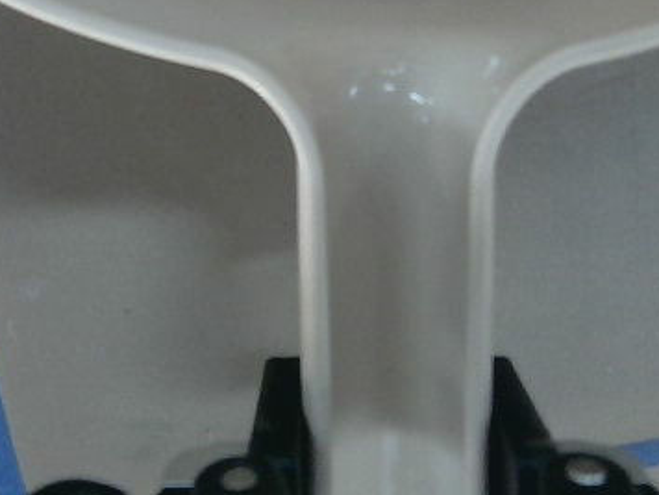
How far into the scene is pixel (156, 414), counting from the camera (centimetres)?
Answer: 24.2 centimetres
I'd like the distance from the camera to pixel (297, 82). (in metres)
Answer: 0.141 metres
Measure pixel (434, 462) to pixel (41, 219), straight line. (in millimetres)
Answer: 122 millimetres
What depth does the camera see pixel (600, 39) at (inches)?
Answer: 5.2 inches
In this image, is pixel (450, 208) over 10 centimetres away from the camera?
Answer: Yes
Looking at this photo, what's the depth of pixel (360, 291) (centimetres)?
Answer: 15.0 centimetres
